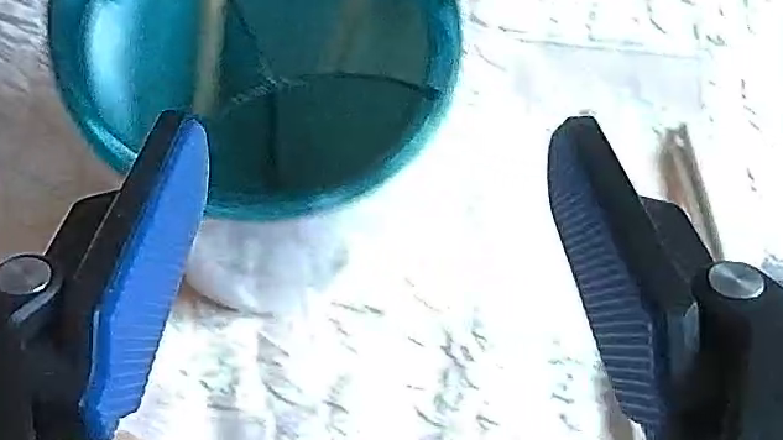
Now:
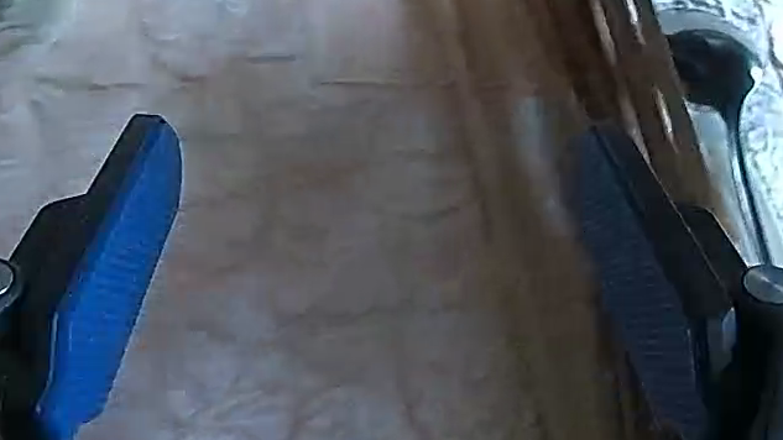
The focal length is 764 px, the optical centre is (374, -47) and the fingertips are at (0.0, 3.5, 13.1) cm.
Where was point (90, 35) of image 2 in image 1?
[370, 277]
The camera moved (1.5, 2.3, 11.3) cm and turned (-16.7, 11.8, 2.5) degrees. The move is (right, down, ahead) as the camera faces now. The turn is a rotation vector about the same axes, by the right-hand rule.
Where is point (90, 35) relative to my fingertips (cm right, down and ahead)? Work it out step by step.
In image 1: (370, 277)
Lens distortion: too large to triangulate
Depth ≈ 18.2 cm
Right of the camera ≈ -7.1 cm
Down from the camera ≈ 2.0 cm
From the fingertips = (right, down, depth) - fingertips = (-7.1, 2.0, 18.2) - (0.0, 3.5, 13.1) = (-7.1, -1.5, 5.1) cm
If I closed now, would that point be between the fingertips? no
